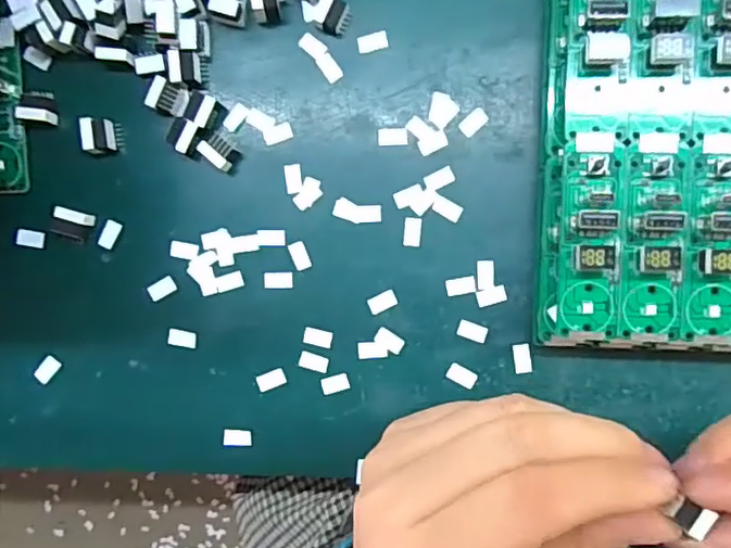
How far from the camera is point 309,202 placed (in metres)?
0.26

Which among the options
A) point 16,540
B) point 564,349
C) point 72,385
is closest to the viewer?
point 564,349

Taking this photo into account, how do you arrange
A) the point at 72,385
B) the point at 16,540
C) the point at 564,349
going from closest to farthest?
the point at 564,349, the point at 72,385, the point at 16,540

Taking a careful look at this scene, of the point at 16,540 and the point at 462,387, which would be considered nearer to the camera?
the point at 462,387

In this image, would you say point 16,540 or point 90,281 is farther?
point 16,540

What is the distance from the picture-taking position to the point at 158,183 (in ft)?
0.88

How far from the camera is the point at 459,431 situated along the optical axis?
0.17 m

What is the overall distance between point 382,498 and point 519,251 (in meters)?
0.12

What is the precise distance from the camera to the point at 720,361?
241 millimetres

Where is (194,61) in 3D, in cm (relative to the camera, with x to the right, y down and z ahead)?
(-6.7, -8.4, 26.1)

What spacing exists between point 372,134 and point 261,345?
0.322ft

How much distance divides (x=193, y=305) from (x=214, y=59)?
101 mm

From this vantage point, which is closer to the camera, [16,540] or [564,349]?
[564,349]

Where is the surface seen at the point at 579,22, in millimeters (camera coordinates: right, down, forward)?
(74, -87, 219)

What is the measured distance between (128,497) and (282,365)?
89.9 cm

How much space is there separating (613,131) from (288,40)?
133 mm

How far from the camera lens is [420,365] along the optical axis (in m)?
0.25

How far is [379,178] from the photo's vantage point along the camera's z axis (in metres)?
0.26

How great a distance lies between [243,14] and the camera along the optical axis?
0.854ft

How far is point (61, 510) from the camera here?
103.1 centimetres

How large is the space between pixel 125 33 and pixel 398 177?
12.1 cm

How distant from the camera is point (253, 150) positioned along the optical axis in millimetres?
263

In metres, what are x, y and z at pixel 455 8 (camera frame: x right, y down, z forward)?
(0.036, -0.105, 0.255)
